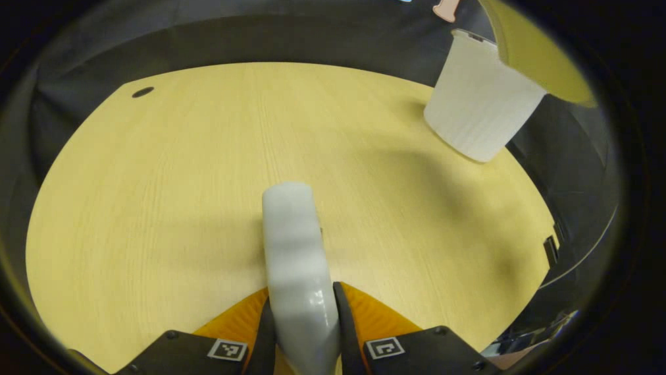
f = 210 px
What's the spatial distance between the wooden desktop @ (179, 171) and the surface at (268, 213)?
5.4in
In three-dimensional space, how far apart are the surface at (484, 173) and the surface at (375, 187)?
10.5in
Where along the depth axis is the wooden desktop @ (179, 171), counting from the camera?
7.2in
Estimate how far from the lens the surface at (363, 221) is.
8.0in
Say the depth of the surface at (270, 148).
9.1in
